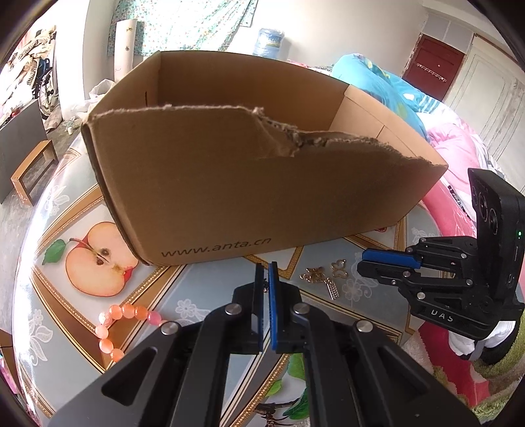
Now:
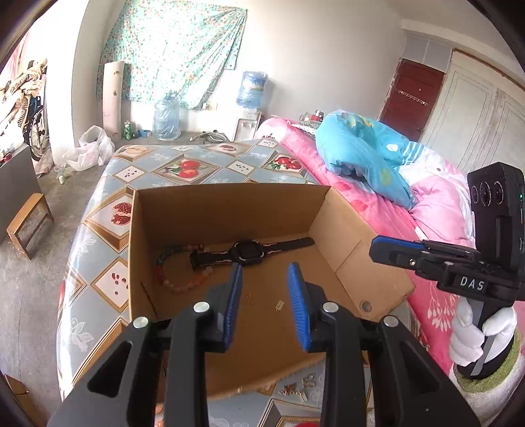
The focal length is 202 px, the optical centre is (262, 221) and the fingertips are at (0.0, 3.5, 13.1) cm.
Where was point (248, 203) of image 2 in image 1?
[266, 79]
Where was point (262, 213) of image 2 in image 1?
[280, 94]
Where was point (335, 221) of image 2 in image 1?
[356, 114]
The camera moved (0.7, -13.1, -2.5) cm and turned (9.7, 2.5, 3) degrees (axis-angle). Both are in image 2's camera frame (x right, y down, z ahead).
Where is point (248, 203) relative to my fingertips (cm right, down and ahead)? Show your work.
In image 1: (266, 79)
Lens distortion: too large to triangulate
Depth ≈ 28.5 cm
Right of the camera = (x − centre x) × depth / focal length = (248 − 262) × 28.5 / 202 = -2.0 cm
Down from the camera = (y − centre y) × depth / focal length = (203 − 221) × 28.5 / 202 = -2.5 cm
Offset = (right, down, depth) − fingertips = (-2.0, -2.5, 28.5) − (0.0, 3.5, 13.1) = (-2.0, -6.0, 15.4) cm
Between the fingers? no
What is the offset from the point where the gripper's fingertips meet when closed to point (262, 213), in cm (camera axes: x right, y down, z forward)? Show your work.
In image 1: (280, 94)
Lens distortion: too large to triangulate
Depth ≈ 30.8 cm
Right of the camera = (x − centre x) × depth / focal length = (262 − 262) × 30.8 / 202 = 0.0 cm
Down from the camera = (y − centre y) × depth / focal length = (213 − 221) × 30.8 / 202 = -1.2 cm
Offset = (right, down, depth) − fingertips = (0.0, -1.2, 30.8) − (0.0, 3.5, 13.1) = (0.0, -4.7, 17.7) cm
Between the fingers? no
